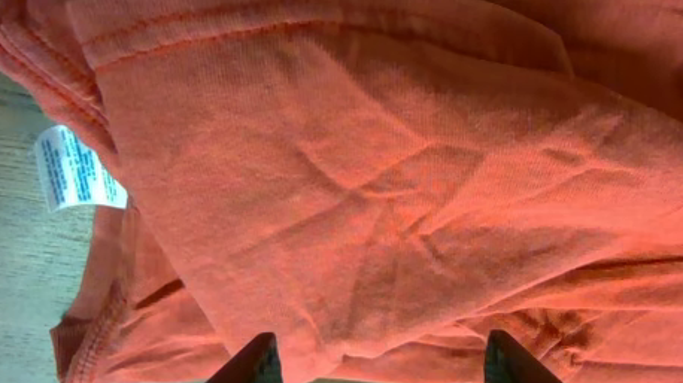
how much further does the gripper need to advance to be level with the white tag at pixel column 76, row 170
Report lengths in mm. Estimated 68 millimeters.
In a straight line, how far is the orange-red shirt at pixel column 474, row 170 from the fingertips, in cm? Looks like 5.0 centimeters.
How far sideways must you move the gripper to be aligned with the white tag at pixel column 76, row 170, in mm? 97 millimeters to the left, roughly.
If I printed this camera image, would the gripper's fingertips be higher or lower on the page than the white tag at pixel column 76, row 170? The gripper's fingertips are lower in the camera image.
